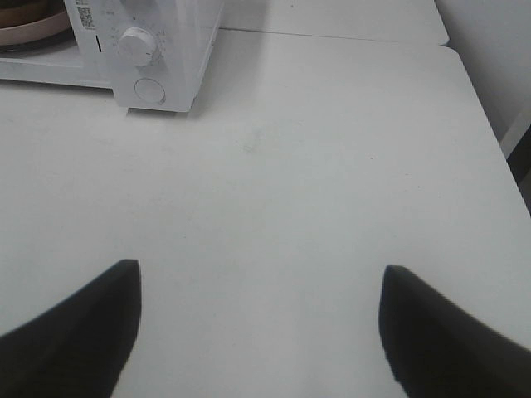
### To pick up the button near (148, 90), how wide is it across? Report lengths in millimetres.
Around 37 mm.

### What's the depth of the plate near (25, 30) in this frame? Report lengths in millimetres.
Around 514 mm.

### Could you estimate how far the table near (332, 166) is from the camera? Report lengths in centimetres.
Around 48.4 cm.

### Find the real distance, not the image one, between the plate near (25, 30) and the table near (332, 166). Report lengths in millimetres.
Around 411 mm.

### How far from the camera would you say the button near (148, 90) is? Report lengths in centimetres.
Around 50.1 cm.

